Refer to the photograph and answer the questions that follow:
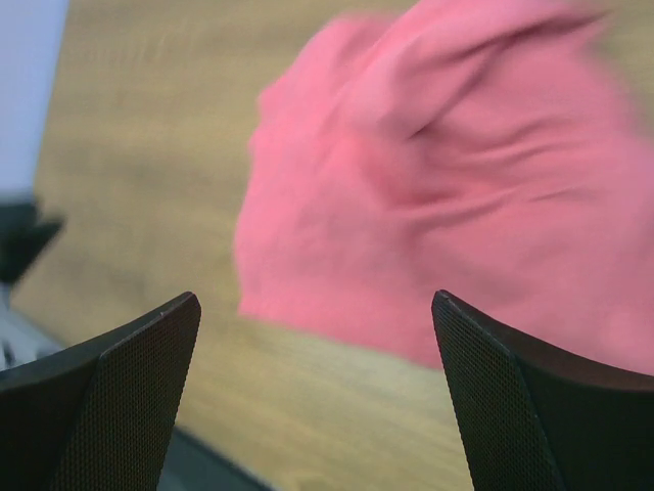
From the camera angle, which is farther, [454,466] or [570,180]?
[454,466]

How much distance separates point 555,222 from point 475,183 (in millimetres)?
55

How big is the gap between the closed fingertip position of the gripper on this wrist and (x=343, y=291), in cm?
17.4

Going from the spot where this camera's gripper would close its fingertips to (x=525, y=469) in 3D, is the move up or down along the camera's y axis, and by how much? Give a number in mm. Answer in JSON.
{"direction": "down", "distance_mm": 24}

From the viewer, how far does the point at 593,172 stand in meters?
0.24

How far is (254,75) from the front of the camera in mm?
389

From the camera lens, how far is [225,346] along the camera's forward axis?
37.9 centimetres

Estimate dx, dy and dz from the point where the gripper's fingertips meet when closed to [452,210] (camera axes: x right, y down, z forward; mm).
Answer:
(87, -44, 115)

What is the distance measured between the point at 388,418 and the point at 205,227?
0.819ft

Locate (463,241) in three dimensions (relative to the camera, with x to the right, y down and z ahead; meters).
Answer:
(0.092, -0.004, 0.275)

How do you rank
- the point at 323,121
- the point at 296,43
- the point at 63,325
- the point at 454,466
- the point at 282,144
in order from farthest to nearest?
the point at 63,325
the point at 296,43
the point at 282,144
the point at 323,121
the point at 454,466

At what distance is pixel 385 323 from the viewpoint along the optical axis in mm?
301

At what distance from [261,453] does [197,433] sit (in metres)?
0.08

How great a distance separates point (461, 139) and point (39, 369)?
0.815 ft

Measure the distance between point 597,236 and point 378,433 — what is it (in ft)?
0.65

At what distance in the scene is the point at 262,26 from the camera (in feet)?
1.28

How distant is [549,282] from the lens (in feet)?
0.82

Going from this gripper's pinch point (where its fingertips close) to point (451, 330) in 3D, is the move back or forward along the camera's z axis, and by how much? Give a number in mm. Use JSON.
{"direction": "back", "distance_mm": 23}

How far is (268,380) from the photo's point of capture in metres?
0.35

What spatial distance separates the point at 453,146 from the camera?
0.858 ft

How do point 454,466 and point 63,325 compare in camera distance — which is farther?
point 63,325

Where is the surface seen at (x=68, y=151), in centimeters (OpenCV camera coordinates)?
(-36.5, -13.4, 55.5)

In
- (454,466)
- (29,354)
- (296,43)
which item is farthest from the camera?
(29,354)

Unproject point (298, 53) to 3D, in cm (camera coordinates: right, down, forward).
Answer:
(-2.8, -17.7, 36.5)

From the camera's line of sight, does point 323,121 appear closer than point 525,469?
No

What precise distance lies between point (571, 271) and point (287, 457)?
261mm

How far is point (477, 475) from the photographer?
0.10m
